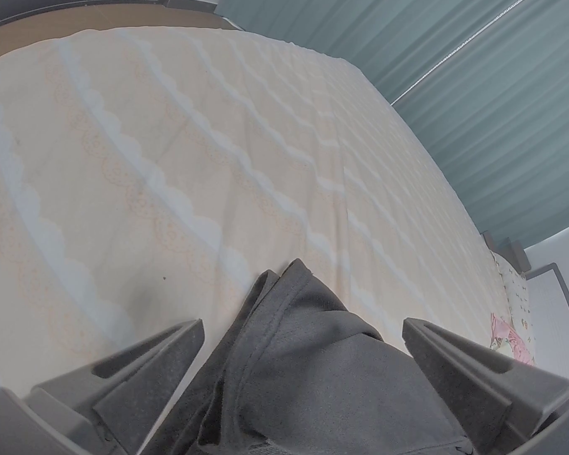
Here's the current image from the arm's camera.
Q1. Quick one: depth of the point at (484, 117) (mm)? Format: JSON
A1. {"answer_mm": 952}

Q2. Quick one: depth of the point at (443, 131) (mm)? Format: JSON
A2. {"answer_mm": 1154}

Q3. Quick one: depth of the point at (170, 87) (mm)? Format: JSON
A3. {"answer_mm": 177}

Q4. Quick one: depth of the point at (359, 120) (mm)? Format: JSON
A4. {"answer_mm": 468}

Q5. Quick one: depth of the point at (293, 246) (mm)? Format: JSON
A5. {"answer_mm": 183}

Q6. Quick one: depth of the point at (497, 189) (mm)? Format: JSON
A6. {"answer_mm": 1155}

